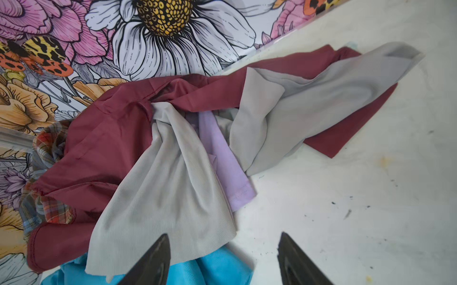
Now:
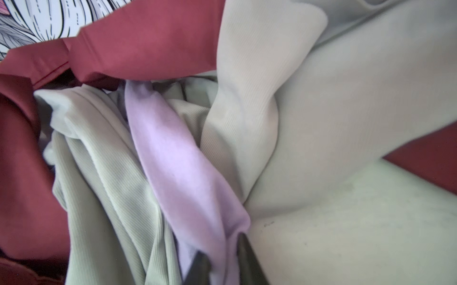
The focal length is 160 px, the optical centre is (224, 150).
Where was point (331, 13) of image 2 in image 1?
[287, 88]
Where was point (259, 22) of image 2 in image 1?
[260, 88]
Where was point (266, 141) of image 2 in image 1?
[261, 136]
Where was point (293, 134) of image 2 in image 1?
[273, 133]
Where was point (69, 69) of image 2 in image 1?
[154, 95]
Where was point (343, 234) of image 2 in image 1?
[292, 176]
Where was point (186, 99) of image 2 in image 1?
[219, 115]
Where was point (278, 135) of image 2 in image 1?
[267, 133]
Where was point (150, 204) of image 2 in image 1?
[207, 162]
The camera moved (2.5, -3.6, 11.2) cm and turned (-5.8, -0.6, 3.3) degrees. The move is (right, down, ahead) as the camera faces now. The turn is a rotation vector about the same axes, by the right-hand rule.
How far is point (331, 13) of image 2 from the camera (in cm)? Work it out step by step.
Match in image 1: (287, 88)
Lens distortion: small, but non-square pixels can throw off triangulation
Estimated depth ≈ 7.3 cm
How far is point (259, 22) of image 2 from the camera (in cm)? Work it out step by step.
Match in image 1: (260, 88)
Lens distortion: small, but non-square pixels can throw off triangulation
Estimated depth ≈ 8.1 cm
